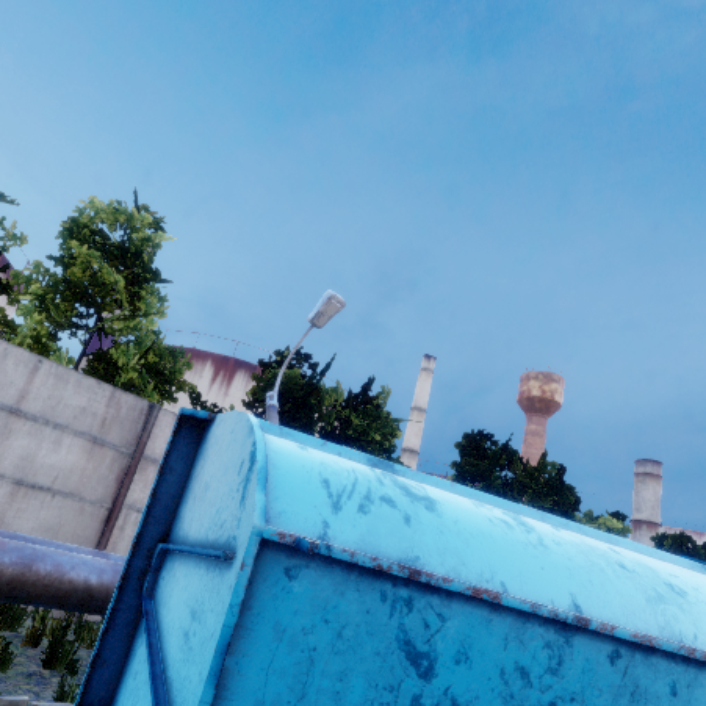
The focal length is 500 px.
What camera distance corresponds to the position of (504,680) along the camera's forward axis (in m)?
2.86

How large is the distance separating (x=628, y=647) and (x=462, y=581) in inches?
49.9

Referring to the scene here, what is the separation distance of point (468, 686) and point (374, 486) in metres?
1.26

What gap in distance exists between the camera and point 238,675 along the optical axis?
7.87 ft

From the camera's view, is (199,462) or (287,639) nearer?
(287,639)

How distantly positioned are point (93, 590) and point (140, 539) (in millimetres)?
1538

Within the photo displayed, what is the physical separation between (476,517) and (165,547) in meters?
2.42

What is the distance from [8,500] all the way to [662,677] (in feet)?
26.3

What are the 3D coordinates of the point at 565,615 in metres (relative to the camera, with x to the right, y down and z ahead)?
(1.27, 1.59, 3.00)

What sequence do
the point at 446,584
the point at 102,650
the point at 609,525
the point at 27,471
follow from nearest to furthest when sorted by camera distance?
1. the point at 446,584
2. the point at 102,650
3. the point at 27,471
4. the point at 609,525

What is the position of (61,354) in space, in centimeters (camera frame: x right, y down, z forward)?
(-884, 9, 1451)

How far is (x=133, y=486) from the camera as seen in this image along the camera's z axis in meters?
8.28

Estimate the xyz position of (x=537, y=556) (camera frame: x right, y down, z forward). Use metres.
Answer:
(1.23, 1.38, 3.37)

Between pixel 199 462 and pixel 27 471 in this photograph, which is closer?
pixel 199 462

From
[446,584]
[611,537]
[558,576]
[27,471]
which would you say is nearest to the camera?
[446,584]

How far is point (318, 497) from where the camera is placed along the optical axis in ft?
9.59

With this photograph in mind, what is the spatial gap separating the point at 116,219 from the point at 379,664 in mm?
14912

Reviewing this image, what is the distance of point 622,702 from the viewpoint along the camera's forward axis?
10.1 ft

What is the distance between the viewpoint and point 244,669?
2.42 meters

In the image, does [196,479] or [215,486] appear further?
[196,479]

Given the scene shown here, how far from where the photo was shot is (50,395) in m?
7.47

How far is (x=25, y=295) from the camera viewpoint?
13.8 metres

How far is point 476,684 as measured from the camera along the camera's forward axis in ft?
9.19
